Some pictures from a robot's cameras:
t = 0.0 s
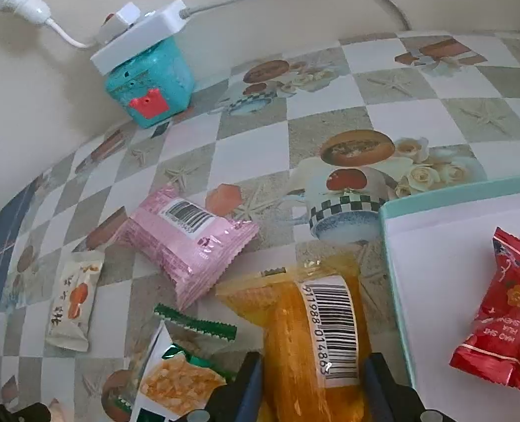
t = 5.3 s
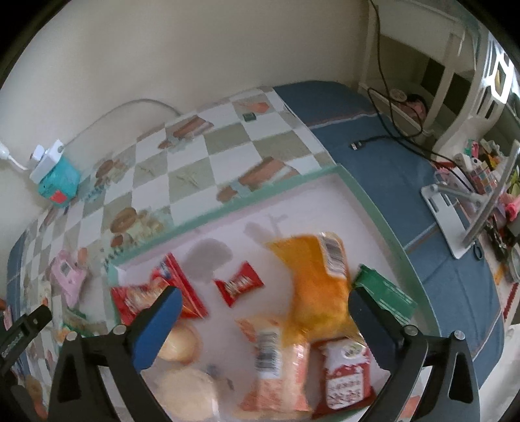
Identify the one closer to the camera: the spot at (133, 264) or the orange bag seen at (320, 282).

The orange bag seen at (320, 282) is closer to the camera.

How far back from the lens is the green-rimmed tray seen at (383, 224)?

Around 17.4 cm.

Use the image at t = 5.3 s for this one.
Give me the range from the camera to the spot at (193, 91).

It's roughly 30.5 cm from the lens.

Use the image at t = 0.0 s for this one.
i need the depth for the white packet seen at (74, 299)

Somewhere near 21.1 cm.

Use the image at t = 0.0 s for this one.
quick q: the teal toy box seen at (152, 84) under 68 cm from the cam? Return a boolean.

True

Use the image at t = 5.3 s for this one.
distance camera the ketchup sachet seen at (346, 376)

The depth is 11.9 cm.

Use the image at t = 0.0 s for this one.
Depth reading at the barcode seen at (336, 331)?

Approximately 10.8 cm.

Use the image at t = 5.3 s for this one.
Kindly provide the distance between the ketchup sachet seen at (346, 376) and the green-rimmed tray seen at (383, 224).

Estimated: 14.6 cm.

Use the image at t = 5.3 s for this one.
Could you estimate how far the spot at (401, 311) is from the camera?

13.6 cm.

